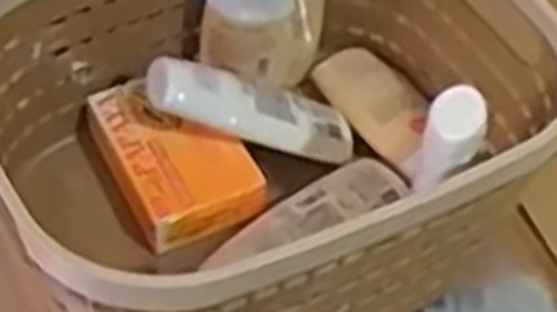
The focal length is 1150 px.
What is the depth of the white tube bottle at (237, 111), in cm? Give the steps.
Edge pixels: (145, 77), (353, 142)
Actual size ≈ 9.1 cm
Size in pixels = √((353 − 145)² + (142 − 77)²) = 218 px
Distance = focal length × actual size ÷ size in pixels = 1150 × 9.1 ÷ 218 = 48.0 cm
